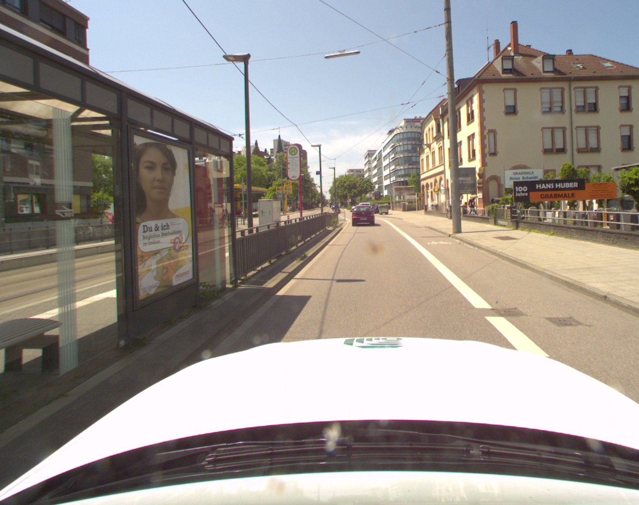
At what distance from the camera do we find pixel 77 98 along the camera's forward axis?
3.21 metres

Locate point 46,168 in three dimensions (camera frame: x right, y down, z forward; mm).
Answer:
(-18766, -6015, 27441)

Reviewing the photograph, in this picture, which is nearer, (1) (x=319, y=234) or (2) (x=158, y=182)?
(2) (x=158, y=182)

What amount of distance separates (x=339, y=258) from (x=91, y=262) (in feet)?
30.0

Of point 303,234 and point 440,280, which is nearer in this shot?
point 440,280

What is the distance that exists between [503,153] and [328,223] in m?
16.9

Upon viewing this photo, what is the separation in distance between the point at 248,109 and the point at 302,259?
3.85 meters

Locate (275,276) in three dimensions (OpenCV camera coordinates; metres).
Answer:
(-0.82, 0.44, 7.45)

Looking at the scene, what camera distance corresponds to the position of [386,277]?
7.56 meters

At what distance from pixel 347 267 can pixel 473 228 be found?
35.9ft

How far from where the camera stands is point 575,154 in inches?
1050

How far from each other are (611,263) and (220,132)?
8.21 metres

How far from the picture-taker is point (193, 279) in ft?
17.1

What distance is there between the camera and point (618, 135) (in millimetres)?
26131

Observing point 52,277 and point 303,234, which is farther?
point 303,234

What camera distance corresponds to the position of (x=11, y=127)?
14.9 feet

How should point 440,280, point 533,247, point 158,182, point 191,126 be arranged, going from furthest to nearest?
point 533,247, point 440,280, point 191,126, point 158,182

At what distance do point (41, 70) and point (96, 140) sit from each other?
3.41 m

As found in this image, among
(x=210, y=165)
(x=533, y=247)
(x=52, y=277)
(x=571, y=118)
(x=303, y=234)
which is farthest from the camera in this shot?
(x=571, y=118)

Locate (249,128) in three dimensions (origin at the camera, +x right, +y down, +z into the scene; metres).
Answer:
(-1.49, -2.66, 7.79)

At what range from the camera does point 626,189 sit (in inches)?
633

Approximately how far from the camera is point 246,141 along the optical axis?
25.3ft

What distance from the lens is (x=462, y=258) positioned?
939 cm
